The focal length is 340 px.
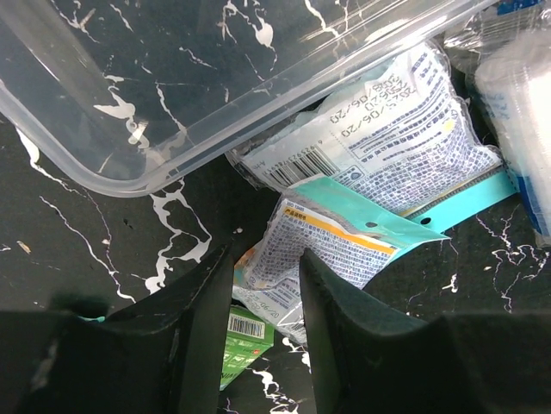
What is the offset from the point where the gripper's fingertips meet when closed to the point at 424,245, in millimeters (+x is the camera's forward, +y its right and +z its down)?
(18, 79, -1)

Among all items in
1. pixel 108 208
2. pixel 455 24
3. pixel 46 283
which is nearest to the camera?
pixel 455 24

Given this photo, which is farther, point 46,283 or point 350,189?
point 46,283

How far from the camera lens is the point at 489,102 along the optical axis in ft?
0.369

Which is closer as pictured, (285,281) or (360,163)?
(360,163)

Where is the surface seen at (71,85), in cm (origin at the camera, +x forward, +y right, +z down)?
(11.3, -6.7, -4.2)

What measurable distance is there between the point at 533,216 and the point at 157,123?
0.153m

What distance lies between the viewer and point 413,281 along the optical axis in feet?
0.601

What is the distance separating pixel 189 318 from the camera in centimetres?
7.4

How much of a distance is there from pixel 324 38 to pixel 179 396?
10.8 centimetres

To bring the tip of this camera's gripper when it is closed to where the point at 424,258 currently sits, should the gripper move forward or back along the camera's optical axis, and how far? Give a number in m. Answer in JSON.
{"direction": "forward", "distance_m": 0.024}

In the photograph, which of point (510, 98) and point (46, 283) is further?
point (46, 283)

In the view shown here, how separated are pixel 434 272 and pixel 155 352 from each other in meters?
0.166

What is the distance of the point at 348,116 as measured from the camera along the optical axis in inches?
4.34

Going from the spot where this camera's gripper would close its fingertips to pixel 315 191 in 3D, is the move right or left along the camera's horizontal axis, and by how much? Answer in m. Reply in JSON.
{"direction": "right", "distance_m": 0.019}

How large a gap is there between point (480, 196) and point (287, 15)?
4.34 inches

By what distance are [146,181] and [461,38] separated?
11.3cm

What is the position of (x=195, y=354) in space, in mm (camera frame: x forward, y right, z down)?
(79, -17, 34)

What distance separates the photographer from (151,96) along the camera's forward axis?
11.7cm

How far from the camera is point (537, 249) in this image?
17.5cm

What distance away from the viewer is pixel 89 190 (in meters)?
0.137

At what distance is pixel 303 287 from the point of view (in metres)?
0.131

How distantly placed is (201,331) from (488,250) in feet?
0.517

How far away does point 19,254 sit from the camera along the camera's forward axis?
154 mm

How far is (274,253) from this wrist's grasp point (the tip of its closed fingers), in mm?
9

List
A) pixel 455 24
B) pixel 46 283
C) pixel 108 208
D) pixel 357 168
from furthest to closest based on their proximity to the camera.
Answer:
pixel 46 283
pixel 108 208
pixel 357 168
pixel 455 24

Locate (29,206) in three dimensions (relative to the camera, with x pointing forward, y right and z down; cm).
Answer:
(14.0, -10.0, -0.1)
